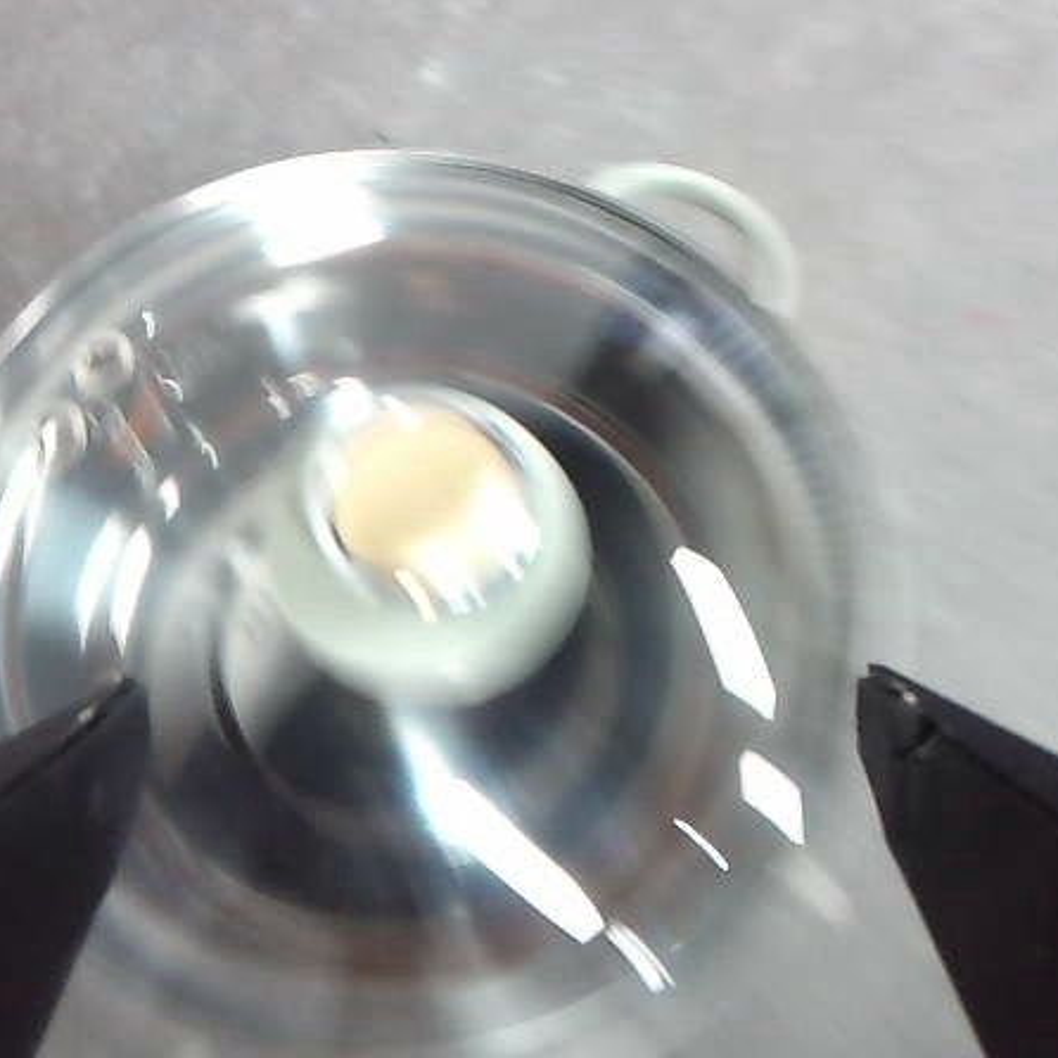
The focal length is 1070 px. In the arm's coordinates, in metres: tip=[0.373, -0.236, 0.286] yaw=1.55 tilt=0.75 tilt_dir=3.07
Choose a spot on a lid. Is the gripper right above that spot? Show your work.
Lid: pixel (435, 487)
Going straight down, the gripper lands at: (475, 849)
Error right in the picture ≈ -0.010 m
Error up in the picture ≈ 0.060 m
Picture right, in the arm's axes = (cos(yaw), sin(yaw)) = (cos(1.55), sin(1.55)) = (0.021, 1.000)
Picture up, in the arm's axes = (-sin(yaw), cos(yaw)) = (-1.000, 0.021)
Move = error right × picture right + error up × picture up = -0.010 × (0.021, 1.000) + 0.060 × (-1.000, 0.021) = (-0.060, -0.009) m
New position = tip + move = (0.373, -0.236) + (-0.060, -0.009) = (0.313, -0.245) m
Distance to move = √((-0.060)² + (-0.009)²) = 0.061 m
Lined up (within 0.02 m)? 0.061 ≥ 0.02, so no
